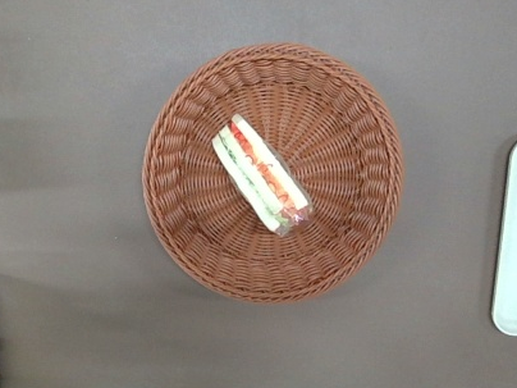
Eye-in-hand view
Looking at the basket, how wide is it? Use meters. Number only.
0.290
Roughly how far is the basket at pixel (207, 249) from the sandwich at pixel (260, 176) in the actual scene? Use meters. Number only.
0.137
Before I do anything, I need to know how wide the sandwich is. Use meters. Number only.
0.052
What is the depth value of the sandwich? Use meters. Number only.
0.519
